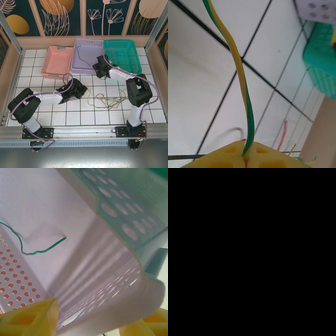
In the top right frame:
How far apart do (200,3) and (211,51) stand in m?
0.035

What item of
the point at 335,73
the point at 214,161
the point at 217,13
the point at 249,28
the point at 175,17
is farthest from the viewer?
the point at 335,73

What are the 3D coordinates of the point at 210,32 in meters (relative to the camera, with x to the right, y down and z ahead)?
(-0.031, -0.038, 0.132)

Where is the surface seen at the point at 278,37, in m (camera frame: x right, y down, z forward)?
(0.032, -0.056, 0.220)

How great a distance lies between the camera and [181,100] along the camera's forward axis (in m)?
0.130

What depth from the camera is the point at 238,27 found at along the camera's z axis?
0.155 meters

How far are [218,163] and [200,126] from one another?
91mm

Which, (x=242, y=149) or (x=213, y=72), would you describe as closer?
(x=242, y=149)

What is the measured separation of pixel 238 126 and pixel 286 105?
5.46 inches

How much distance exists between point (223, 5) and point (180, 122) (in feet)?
0.311

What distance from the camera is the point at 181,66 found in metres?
0.121

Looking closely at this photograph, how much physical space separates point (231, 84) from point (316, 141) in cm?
54.5

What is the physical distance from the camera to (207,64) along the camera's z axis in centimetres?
14.0

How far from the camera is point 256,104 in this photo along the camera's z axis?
22.7 centimetres

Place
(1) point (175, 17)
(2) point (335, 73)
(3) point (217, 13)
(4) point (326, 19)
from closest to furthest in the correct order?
(1) point (175, 17) → (3) point (217, 13) → (4) point (326, 19) → (2) point (335, 73)

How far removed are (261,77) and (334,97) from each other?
24.4cm

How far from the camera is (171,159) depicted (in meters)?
0.140

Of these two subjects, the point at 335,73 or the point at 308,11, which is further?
the point at 335,73

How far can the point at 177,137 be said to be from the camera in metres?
0.138

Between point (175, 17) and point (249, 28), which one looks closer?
point (175, 17)

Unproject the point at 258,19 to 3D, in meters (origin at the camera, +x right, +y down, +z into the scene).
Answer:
(0.006, -0.062, 0.175)

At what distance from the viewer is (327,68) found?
10.92 inches

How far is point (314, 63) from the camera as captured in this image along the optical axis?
0.968ft
